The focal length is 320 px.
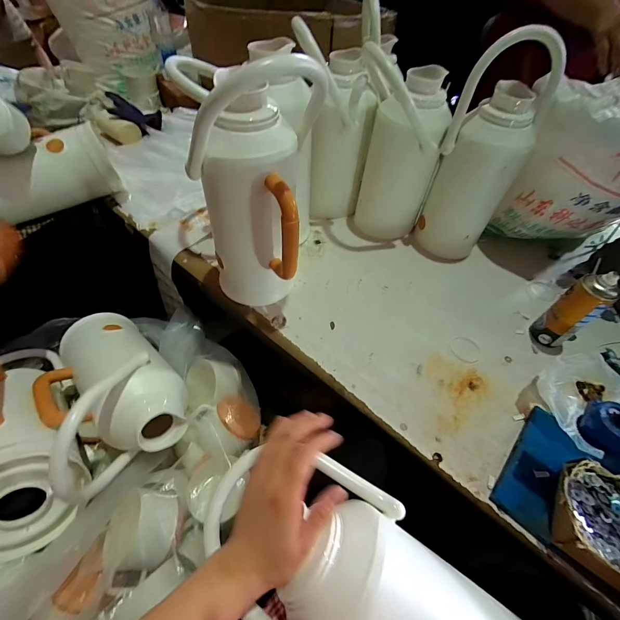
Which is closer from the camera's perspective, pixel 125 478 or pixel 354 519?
pixel 354 519

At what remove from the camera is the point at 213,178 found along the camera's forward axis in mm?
495

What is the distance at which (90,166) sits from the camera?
0.813m

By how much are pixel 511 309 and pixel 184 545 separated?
31.49 inches

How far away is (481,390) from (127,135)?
124.6 cm

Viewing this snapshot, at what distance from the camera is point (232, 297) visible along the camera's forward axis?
69.7 centimetres

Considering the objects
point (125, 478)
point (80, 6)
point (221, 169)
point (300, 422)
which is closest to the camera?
point (300, 422)

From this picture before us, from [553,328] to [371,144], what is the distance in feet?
1.814

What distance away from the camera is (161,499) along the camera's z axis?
50.4cm

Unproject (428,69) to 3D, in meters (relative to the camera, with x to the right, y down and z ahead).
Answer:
(0.241, -0.486, 0.658)

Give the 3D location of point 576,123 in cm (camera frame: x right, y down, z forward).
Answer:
(51.9, -36.4, 63.2)

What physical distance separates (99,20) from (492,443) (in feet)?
6.323

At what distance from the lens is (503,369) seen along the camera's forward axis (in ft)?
2.122

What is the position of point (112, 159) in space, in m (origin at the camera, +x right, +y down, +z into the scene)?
(-0.644, -0.490, 1.061)

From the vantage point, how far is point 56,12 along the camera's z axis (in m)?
1.298

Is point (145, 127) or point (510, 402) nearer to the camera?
point (510, 402)

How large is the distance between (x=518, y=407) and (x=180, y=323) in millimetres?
779

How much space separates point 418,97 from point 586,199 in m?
0.421

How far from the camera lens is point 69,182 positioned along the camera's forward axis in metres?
0.811

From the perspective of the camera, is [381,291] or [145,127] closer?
[381,291]

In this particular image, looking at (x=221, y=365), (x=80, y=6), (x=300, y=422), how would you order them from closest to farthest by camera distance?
(x=300, y=422)
(x=221, y=365)
(x=80, y=6)

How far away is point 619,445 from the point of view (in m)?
0.377

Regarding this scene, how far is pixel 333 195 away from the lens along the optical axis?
2.770 ft
